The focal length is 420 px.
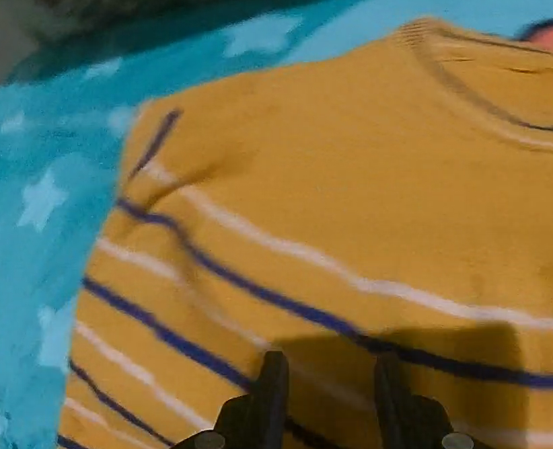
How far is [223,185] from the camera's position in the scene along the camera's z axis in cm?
18.6

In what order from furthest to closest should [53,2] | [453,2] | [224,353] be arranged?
[53,2]
[453,2]
[224,353]

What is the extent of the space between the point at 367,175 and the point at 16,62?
0.495 m

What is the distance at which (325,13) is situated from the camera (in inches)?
10.09

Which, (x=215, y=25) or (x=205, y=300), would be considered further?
(x=215, y=25)

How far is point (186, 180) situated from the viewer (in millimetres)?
189

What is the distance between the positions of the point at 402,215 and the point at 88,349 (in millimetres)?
149

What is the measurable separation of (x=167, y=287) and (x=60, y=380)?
11.5 cm

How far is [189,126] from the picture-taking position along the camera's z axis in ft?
0.693

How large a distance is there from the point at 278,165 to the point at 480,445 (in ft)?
0.463

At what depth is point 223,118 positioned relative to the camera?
0.681ft

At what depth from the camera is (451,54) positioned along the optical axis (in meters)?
0.195

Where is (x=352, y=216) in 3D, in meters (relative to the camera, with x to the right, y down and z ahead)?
(0.029, -0.003, 0.156)

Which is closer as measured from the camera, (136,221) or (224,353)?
(224,353)

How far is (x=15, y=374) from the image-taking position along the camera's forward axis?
223 millimetres

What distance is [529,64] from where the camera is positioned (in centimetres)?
18.2

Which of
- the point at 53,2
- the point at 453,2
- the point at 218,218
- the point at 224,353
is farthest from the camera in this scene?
the point at 53,2

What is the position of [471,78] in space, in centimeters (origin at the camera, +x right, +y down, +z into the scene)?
(9.7, -7.7, 18.5)

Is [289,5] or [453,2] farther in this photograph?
[289,5]

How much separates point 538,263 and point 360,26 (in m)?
0.188

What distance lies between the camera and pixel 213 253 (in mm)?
169

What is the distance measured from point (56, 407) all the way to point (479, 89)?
0.290 meters

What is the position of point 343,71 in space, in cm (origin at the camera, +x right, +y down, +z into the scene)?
(3.4, -8.3, 21.1)
